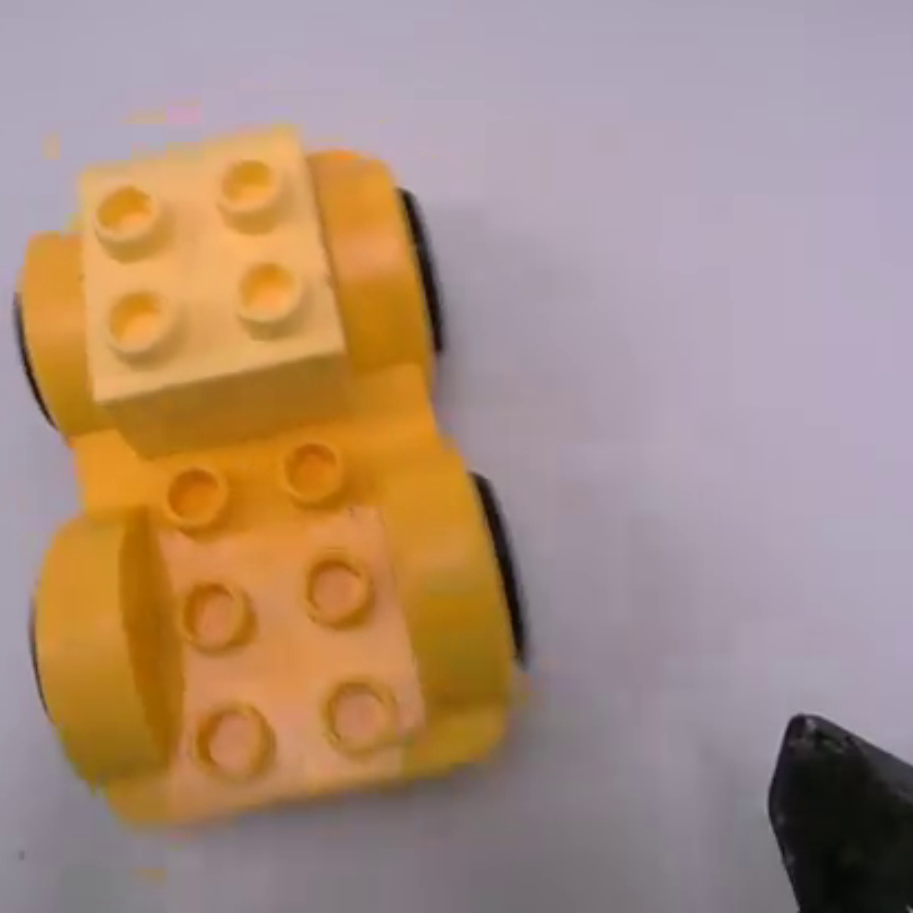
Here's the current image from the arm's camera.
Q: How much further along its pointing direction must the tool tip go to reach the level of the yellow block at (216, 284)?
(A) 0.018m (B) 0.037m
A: (B) 0.037m
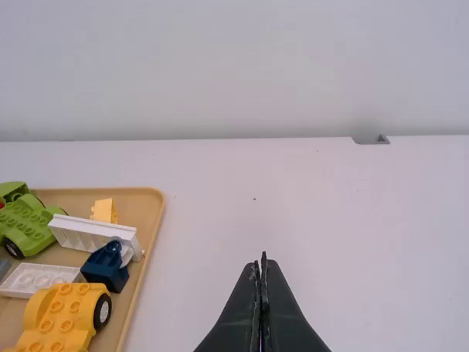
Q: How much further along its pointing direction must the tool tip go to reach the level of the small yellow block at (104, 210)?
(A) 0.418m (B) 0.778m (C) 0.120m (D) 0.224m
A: (D) 0.224m
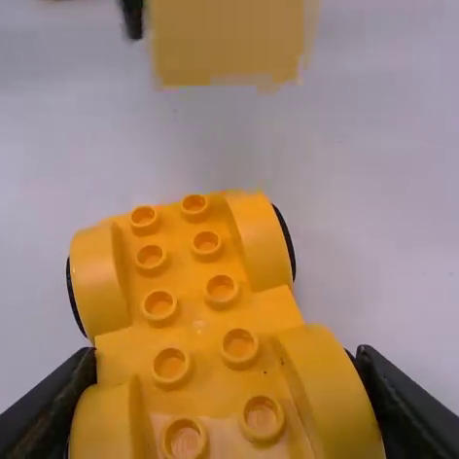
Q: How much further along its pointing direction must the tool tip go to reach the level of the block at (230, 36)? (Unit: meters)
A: 0.017m
